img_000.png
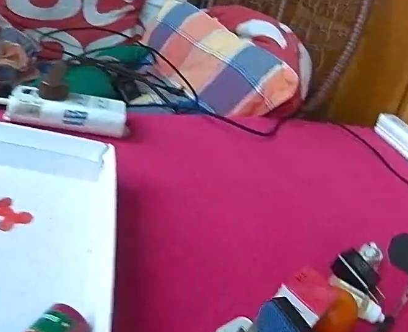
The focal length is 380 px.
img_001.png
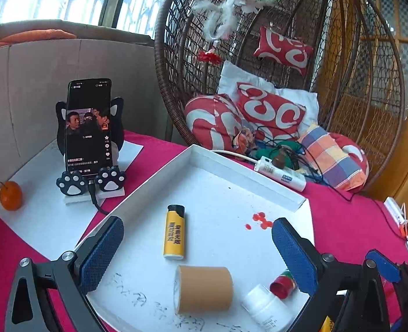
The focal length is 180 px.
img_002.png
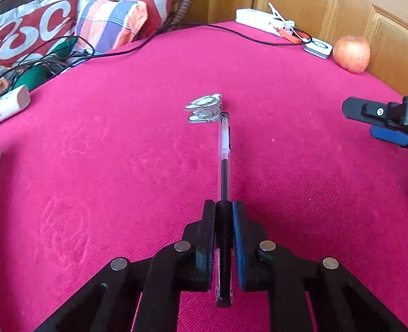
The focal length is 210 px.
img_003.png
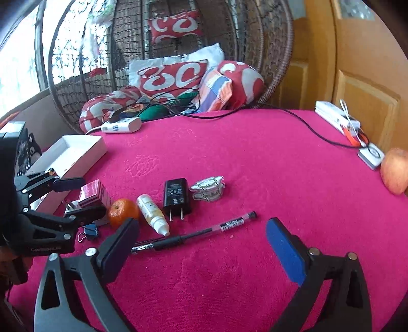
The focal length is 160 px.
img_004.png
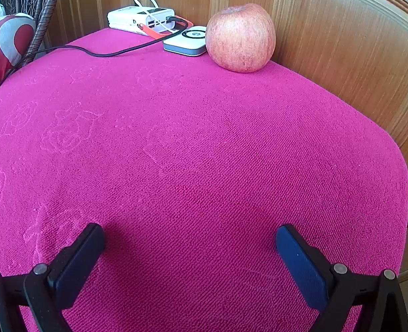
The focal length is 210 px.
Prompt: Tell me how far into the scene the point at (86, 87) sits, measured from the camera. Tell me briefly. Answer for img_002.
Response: Around 242 millimeters.

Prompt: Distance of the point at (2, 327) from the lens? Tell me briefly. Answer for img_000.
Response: The camera is 180 millimeters from the point at (2, 327).

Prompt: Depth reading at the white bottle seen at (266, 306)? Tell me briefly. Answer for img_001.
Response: The camera is 131 millimeters from the white bottle seen at (266, 306).

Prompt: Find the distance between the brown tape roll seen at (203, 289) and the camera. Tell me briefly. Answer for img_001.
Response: Somewhere near 128 millimeters.

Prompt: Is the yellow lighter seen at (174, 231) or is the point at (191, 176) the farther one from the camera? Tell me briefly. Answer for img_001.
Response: Probably the point at (191, 176).

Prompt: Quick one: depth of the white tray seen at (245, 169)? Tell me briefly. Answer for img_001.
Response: Close to 325 millimeters.

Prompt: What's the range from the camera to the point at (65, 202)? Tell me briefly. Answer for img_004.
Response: 116 millimeters from the camera.

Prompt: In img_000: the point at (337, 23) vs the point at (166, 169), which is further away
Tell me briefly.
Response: It's the point at (337, 23).

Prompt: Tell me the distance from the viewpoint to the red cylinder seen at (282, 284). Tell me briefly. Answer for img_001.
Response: The camera is 163 millimeters from the red cylinder seen at (282, 284).

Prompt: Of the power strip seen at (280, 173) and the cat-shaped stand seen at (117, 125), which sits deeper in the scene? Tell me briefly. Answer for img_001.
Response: The power strip is the farther one.

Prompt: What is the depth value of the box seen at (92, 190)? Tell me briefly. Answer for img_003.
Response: 156 millimeters from the camera.

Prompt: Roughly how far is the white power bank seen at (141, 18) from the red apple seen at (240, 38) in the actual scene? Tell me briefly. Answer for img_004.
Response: They're about 209 millimeters apart.

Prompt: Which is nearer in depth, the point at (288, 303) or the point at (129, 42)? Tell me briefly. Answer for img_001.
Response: Should be the point at (288, 303).

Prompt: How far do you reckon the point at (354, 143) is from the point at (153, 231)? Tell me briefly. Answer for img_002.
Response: Somewhere around 224 millimeters.

